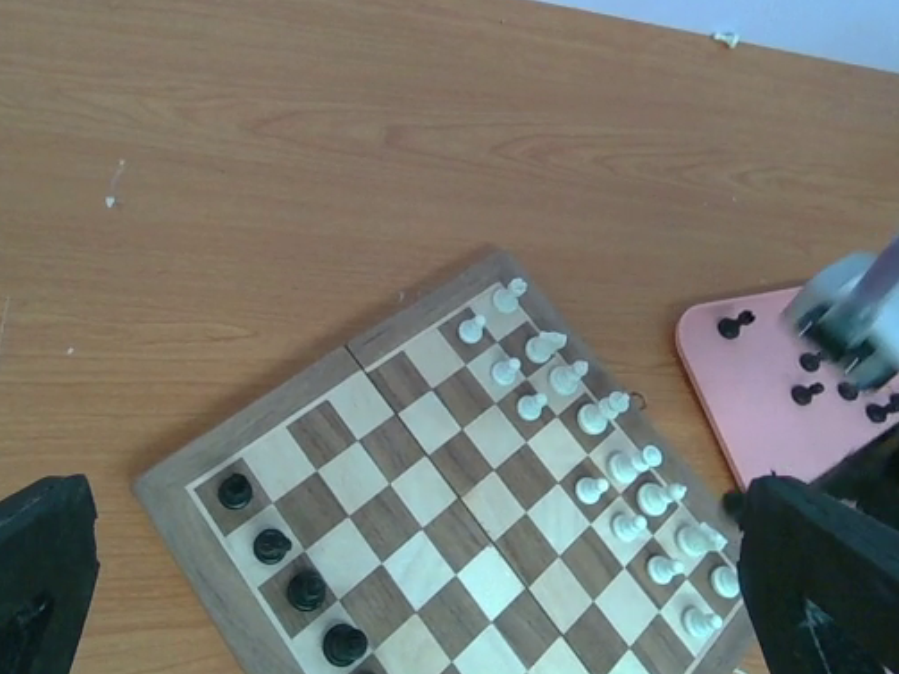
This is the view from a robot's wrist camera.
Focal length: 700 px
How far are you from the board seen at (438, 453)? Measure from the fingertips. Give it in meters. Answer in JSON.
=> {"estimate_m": 0.331}
